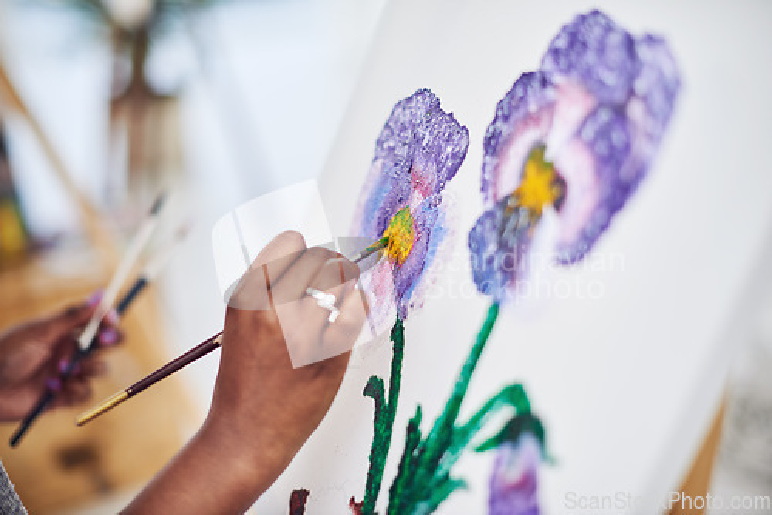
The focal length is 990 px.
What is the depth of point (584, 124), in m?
0.425
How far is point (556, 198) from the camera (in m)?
0.437
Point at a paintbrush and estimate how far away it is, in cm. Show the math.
Location: (184, 358)
Opposite edges: (76, 423), (388, 241)
Size in the image = √((388 - 76)² + (423 - 241)²) = 361 px
Actual size ≈ 20.0 cm
Distance = focal length × actual size / size in the image = 990 × 20.0 / 361 = 54.8 cm
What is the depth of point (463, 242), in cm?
49.0
